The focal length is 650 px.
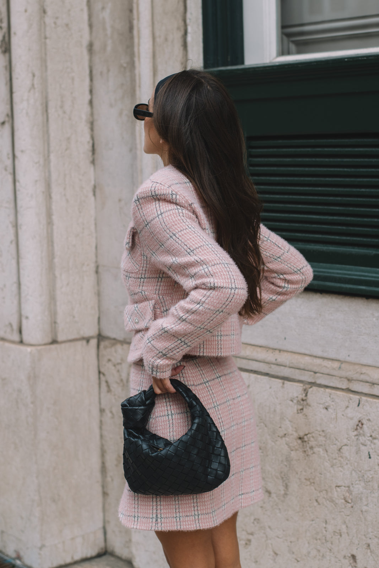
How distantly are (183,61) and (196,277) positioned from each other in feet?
6.01

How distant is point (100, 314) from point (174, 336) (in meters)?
1.95

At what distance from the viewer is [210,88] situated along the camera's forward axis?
71.6 inches

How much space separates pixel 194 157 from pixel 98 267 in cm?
188

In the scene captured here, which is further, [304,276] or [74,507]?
[74,507]

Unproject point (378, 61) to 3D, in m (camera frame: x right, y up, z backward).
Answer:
(0.72, 0.85, -2.48)

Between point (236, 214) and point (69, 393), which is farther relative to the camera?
point (69, 393)

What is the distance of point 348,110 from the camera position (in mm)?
2611

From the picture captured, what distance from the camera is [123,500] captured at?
1926 mm

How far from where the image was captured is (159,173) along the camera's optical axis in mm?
1807

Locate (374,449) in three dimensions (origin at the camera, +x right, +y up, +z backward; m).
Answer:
(0.75, -0.67, -2.62)

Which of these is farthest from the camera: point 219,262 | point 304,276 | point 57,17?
point 57,17

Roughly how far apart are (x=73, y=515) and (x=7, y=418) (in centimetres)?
65

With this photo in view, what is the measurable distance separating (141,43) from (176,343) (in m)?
2.00

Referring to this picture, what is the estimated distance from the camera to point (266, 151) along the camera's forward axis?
293 cm

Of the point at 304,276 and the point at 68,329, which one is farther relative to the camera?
the point at 68,329

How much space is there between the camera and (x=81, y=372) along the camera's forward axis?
353 cm

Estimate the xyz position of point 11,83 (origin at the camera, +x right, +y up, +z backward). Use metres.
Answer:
(-0.90, 1.02, -3.28)

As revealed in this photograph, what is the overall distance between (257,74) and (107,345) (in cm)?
164

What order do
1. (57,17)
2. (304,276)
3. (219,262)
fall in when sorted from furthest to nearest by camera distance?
(57,17) > (304,276) > (219,262)

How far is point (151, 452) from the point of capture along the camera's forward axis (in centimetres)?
175

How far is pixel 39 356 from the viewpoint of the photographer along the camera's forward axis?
132 inches

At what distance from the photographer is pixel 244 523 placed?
3.06m
